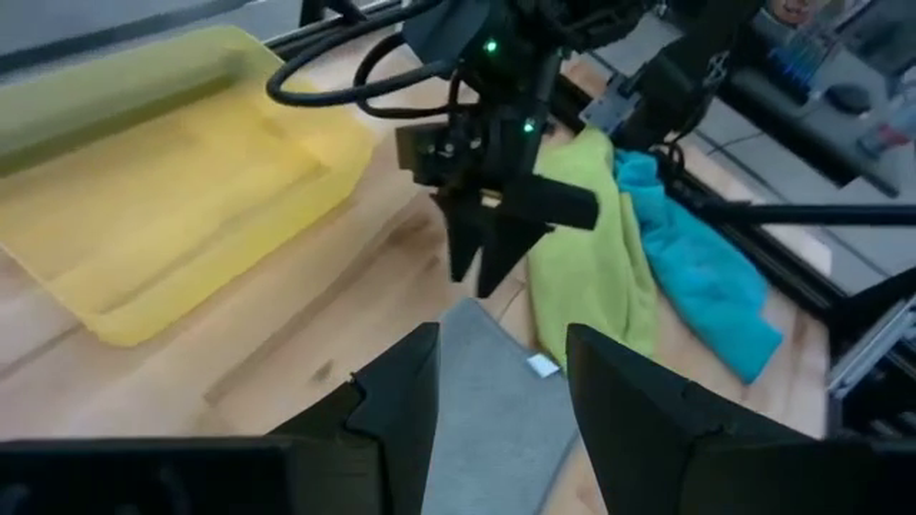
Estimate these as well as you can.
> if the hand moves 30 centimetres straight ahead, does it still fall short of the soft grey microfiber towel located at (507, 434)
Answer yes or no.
no
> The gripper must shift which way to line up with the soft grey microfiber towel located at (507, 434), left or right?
right
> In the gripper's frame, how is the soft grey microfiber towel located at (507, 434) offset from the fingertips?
right: 2.6 centimetres, down: 20.3 centimetres, forward: 20.8 centimetres
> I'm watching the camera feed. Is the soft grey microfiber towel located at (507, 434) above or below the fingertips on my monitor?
below
